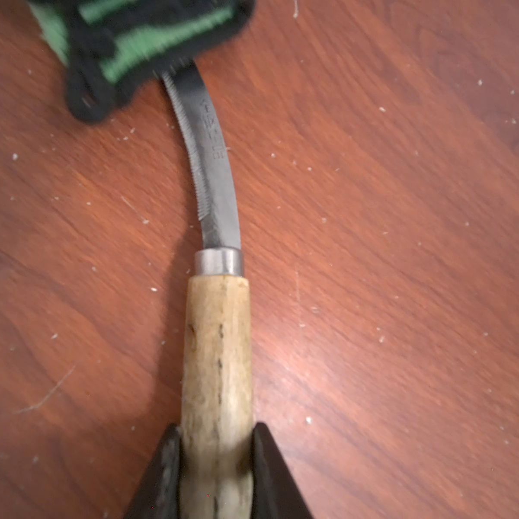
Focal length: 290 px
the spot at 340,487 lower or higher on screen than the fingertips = Lower.
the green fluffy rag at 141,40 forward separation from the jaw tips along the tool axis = 2in.
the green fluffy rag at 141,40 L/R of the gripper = Left.
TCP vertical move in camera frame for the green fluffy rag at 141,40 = Up.
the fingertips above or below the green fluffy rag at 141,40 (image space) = Below.
